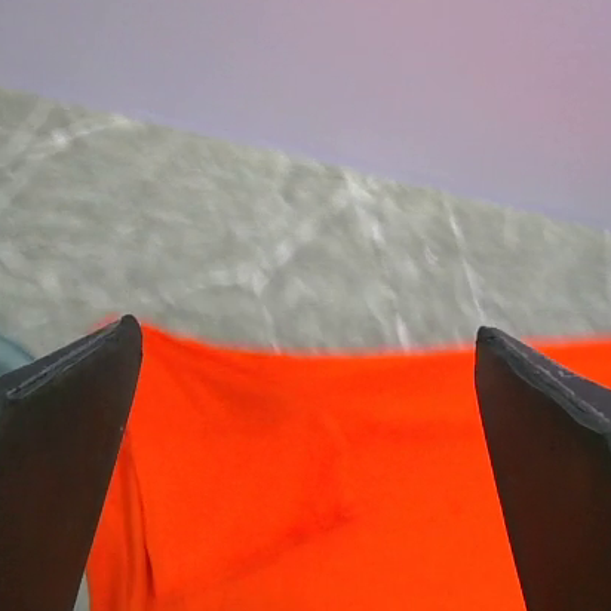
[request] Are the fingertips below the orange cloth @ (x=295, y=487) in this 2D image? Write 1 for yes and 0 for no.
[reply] 0
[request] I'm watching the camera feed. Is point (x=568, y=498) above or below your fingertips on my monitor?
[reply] below
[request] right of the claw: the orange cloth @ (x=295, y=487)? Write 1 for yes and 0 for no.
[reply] 0
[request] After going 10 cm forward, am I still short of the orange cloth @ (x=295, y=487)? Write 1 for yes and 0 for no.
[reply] 0
